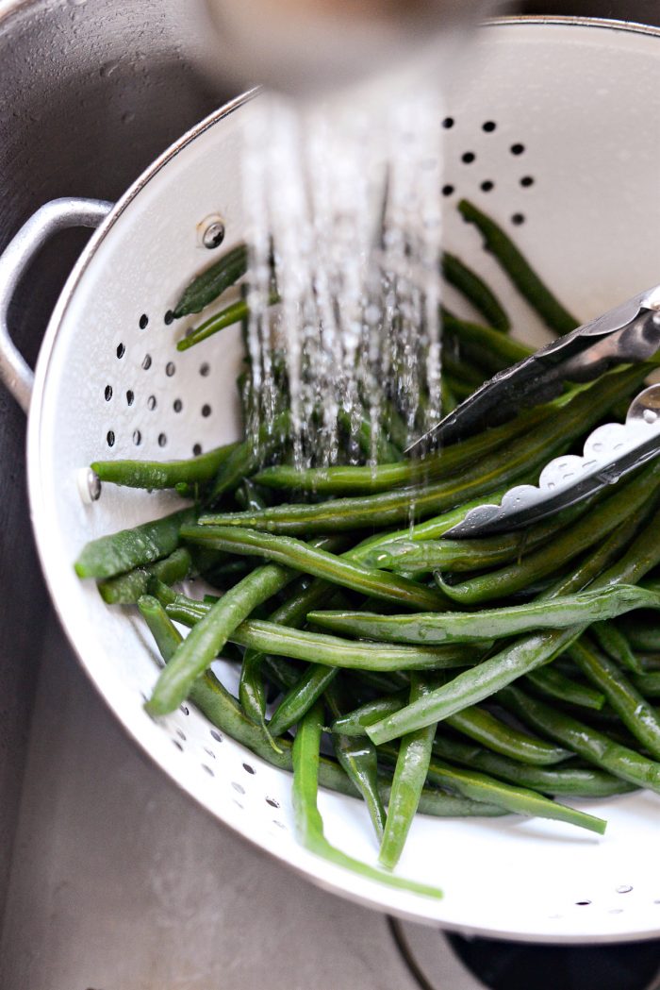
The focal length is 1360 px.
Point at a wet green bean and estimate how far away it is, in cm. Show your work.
Position in the image: (314, 562)
Edge pixels: (185, 527), (442, 602)
Span in the image = √((442 − 185)² + (602 − 527)²) = 268 px
Actual span ≈ 7.3 cm
Distance = focal length × actual span / span in the image = 1360 × 7.3 / 268 = 37.0 cm
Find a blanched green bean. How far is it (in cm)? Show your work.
Position in the image: (448, 488)
Edge pixels: (215, 524), (646, 369)
Span in the image = √((646 − 215)² + (524 − 369)²) = 458 px
Actual span ≈ 12.9 cm
Distance = focal length × actual span / span in the image = 1360 × 12.9 / 458 = 38.3 cm
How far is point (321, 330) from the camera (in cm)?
40.3
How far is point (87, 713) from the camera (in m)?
0.418
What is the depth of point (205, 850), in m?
0.396
